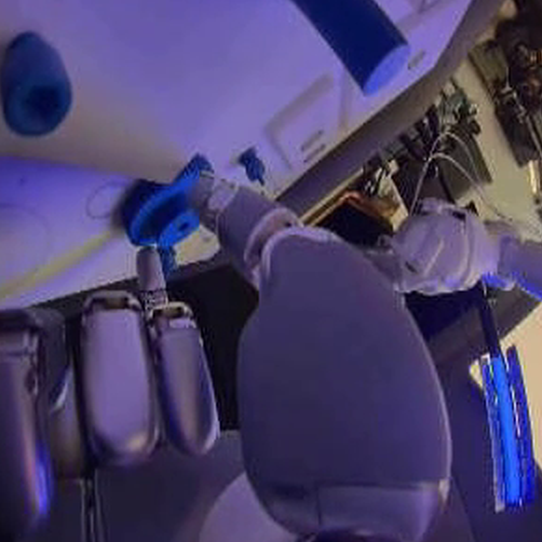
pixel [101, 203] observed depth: 10.3 cm
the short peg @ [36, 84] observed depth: 2.4 cm
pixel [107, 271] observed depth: 16.4 cm
